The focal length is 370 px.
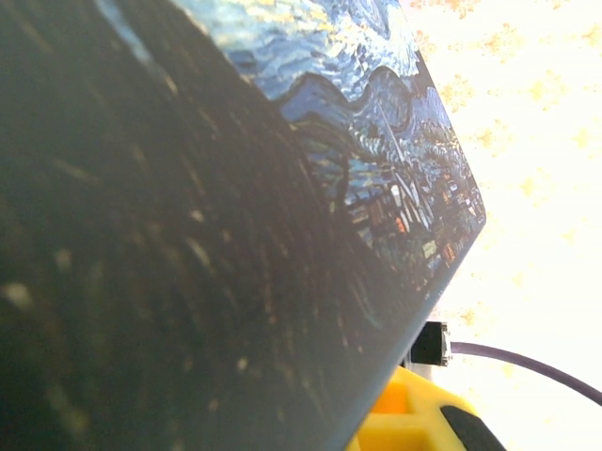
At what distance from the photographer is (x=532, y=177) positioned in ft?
1.801

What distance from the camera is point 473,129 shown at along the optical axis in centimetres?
57.4

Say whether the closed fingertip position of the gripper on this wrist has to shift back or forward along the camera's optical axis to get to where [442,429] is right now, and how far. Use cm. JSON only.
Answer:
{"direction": "back", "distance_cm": 3.7}

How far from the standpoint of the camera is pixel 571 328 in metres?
0.540

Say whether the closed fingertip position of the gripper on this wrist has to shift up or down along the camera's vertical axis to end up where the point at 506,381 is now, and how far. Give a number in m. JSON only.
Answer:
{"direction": "down", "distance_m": 0.207}

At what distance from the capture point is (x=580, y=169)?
52.8 centimetres

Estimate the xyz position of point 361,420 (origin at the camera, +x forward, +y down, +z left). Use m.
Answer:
(0.059, 0.031, -0.010)

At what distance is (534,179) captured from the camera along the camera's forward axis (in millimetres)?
548

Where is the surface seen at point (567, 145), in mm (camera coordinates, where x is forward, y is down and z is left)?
(532, -118, -394)

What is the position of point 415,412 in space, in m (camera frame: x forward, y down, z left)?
(0.061, 0.031, -0.020)

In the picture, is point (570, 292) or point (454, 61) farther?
point (454, 61)

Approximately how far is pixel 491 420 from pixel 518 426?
0.125 feet

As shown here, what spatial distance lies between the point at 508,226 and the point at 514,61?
9.80 inches

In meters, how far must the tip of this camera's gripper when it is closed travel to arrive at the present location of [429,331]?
0.132

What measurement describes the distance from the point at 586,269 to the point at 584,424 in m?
0.230

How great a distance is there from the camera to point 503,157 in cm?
56.1

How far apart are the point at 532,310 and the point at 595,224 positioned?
0.499ft

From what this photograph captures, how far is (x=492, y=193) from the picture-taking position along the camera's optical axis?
56.8 cm

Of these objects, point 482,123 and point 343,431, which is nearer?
point 343,431

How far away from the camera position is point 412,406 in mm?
63

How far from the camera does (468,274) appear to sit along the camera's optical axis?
23.01 inches

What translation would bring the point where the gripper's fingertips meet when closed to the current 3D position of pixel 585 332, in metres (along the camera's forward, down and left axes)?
(0.441, 0.120, -0.421)

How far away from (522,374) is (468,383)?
8.0cm

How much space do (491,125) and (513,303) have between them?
0.277 meters

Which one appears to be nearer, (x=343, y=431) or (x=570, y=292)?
(x=343, y=431)
